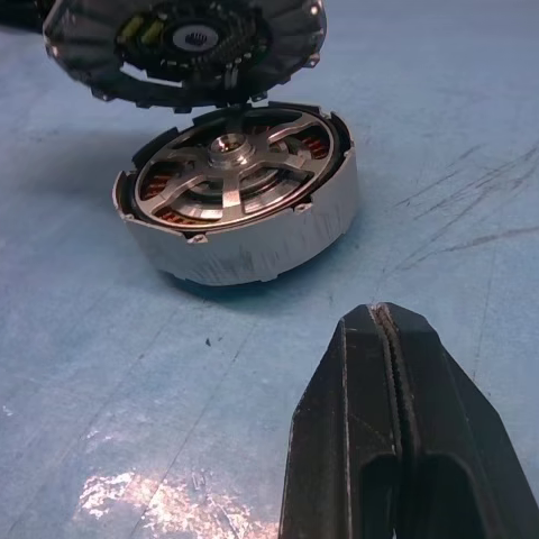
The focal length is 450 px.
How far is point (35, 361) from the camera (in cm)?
16.1
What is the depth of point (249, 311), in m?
0.164
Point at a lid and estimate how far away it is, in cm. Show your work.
Pixel: (183, 39)
Opposite edges: (52, 56), (318, 56)
Size in the image = 318 − 52 = 266 px
True size ≈ 9.4 cm
Distance = focal length × true size ÷ size in the image = 450 × 9.4 ÷ 266 = 15.9 cm
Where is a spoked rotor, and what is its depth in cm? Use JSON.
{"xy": [230, 167], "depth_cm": 17.1}
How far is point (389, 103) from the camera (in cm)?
26.5
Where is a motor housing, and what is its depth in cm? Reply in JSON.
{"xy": [249, 254], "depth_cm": 15.3}
